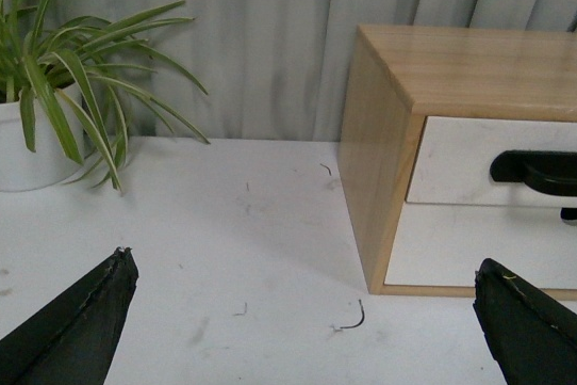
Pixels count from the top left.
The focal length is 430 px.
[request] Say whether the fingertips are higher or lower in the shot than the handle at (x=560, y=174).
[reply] Lower.
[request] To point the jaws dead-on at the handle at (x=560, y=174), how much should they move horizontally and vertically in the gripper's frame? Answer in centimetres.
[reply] Right 22.7 cm; down 10.2 cm.
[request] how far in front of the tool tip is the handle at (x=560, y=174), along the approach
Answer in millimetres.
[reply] 205 mm.
